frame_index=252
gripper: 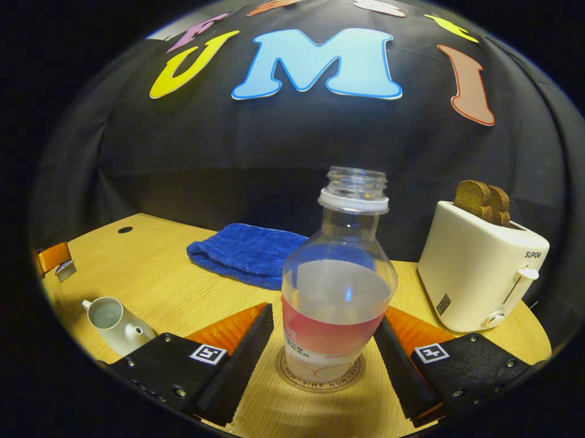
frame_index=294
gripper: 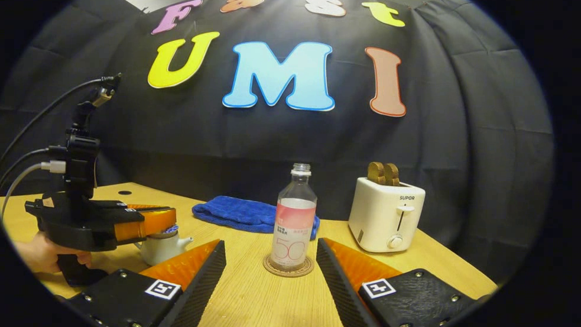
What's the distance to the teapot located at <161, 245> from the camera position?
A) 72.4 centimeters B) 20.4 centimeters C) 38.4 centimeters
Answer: B
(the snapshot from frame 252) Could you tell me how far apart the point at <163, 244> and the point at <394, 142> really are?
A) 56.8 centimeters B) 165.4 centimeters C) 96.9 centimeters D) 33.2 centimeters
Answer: A
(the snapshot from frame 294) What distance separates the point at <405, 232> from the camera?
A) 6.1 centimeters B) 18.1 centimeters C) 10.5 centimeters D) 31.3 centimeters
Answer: D
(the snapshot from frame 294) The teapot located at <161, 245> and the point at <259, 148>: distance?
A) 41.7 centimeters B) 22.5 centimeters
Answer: A
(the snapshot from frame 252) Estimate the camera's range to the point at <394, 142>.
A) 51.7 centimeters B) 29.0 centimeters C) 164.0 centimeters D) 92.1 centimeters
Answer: B
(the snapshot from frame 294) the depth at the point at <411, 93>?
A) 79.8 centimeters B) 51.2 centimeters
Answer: B
